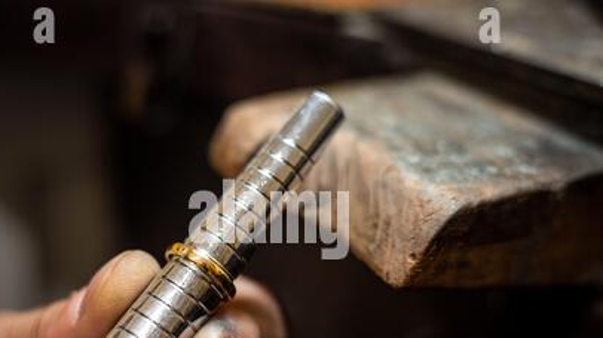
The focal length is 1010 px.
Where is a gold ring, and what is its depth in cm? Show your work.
Location: (205, 267)
Edge pixels: (174, 243), (235, 289)
Apparent size = √((235 − 174)² + (289 − 243)²) = 76 px
True size ≈ 2.3 cm
Depth = focal length × true size ÷ apparent size = 1010 × 2.3 ÷ 76 = 30.6 cm
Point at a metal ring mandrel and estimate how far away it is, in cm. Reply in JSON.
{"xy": [183, 291], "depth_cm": 29.6}
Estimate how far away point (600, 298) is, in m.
0.387
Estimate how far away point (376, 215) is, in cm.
32.8
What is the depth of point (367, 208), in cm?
33.3
